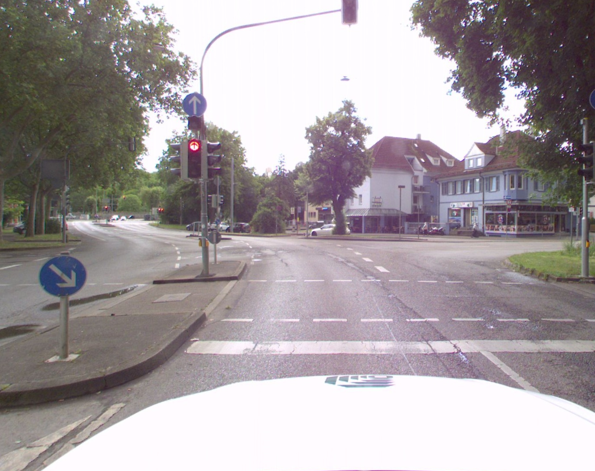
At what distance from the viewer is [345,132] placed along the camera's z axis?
35622 millimetres

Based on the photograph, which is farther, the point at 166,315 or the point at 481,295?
the point at 481,295

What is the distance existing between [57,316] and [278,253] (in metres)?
11.9

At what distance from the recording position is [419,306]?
7111mm

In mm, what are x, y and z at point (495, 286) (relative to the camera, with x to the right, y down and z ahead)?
(4609, 1164, 9207)

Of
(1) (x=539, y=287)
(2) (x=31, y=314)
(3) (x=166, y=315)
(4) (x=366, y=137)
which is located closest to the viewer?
(3) (x=166, y=315)

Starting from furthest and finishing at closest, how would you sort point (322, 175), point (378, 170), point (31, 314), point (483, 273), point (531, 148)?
point (378, 170) → point (322, 175) → point (531, 148) → point (483, 273) → point (31, 314)

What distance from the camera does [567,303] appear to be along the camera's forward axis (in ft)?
23.6

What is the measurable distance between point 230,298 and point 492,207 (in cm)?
4224

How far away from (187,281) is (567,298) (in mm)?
8561

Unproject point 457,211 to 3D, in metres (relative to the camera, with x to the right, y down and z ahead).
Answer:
(21.42, -3.19, 53.37)

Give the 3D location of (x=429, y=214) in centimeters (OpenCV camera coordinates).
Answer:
(1941, -302, 5883)

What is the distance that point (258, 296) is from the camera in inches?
333

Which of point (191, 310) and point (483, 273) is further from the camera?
point (483, 273)

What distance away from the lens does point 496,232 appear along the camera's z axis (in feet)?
140

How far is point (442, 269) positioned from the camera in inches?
495

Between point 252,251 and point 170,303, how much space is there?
12666mm

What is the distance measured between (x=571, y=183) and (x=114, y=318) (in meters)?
14.4

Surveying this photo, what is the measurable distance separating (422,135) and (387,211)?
16.4 meters

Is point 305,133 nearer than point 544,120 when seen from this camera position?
No

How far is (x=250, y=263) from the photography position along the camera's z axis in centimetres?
1480

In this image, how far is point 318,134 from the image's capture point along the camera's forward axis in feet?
118

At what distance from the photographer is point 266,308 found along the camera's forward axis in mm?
7210
